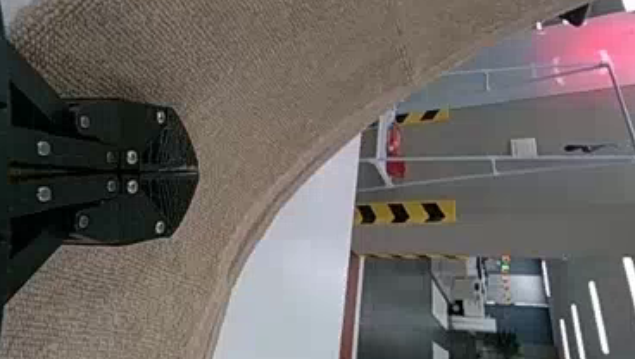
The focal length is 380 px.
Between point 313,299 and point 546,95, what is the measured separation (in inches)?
86.33

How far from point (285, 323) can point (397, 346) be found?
160.85 inches

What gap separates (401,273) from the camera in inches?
170.21

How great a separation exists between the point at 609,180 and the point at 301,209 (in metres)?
1.935

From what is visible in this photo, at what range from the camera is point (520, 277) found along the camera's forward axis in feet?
40.785

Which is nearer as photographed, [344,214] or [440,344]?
[344,214]

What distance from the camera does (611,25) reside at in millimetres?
2123

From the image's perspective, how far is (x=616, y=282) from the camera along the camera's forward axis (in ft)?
18.751

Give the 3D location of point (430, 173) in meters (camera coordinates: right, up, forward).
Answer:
(0.635, 0.035, 2.095)

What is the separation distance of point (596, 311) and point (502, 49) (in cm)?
671.4

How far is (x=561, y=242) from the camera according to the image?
2115mm

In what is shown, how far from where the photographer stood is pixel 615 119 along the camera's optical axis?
6.001 feet

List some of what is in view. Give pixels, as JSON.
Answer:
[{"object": "towel", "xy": [297, 59]}]

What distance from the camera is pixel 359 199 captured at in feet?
7.266

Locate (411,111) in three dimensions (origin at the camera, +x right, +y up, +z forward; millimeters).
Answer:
(608, 442, 2402)

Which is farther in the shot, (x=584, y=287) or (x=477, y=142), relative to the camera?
(x=584, y=287)

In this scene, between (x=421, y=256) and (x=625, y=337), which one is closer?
(x=421, y=256)

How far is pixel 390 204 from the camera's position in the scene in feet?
7.015
